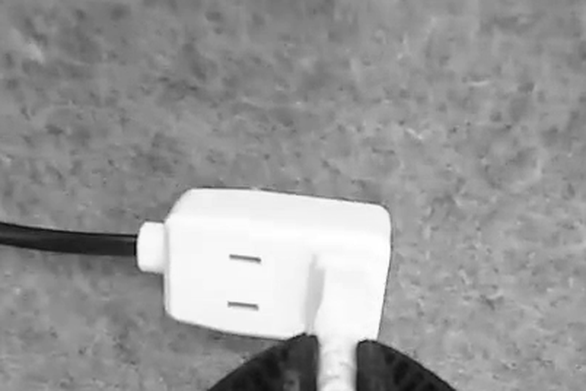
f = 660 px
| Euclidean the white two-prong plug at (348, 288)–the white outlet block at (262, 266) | 22 mm |
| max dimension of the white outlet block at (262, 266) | 56 mm |
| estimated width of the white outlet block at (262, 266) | 33 mm |
